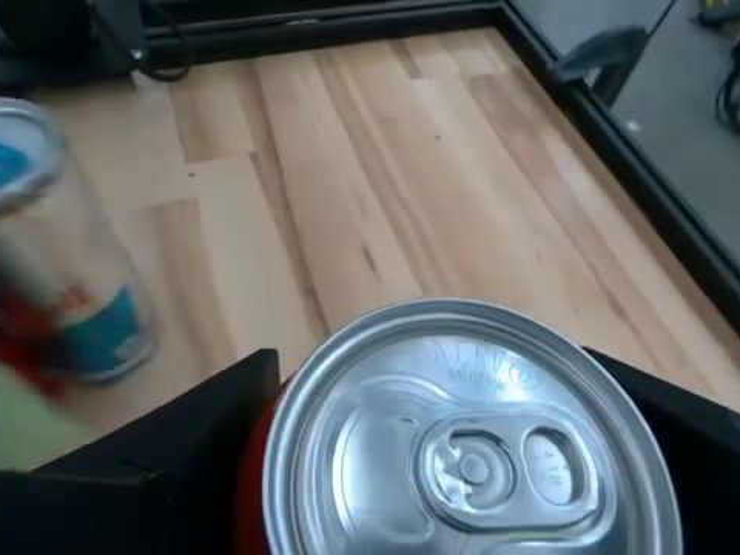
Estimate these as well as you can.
Distance from the claw tips to the silver-topped aluminium can at (463, 444) is estimated at 1.5 inches.
